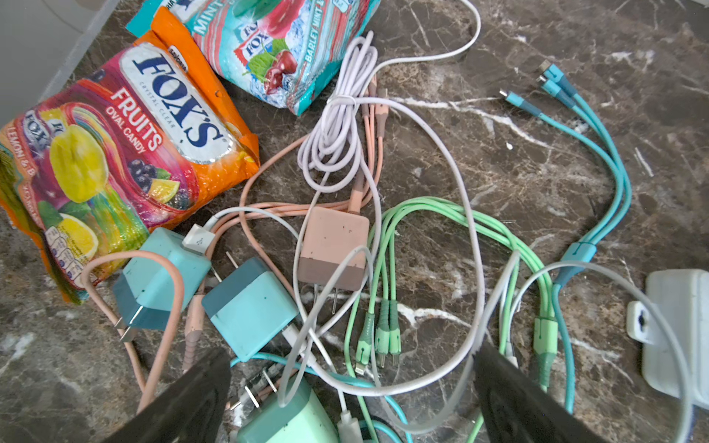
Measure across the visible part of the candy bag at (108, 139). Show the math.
Real size ≈ 10.8 cm
Opposite edges: (70, 86), (172, 226)
Size in pixels = √((172 - 70)² + (226 - 86)²) = 173 px
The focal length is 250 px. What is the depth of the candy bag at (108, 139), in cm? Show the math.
Distance = focal length × real size / size in pixels = 250 × 10.8 / 173 = 15.6 cm
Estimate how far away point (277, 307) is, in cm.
15.1
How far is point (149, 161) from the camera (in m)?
0.160
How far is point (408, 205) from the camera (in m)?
0.189
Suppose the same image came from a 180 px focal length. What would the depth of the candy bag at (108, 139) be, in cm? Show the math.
Distance = focal length × real size / size in pixels = 180 × 10.8 / 173 = 11.2 cm
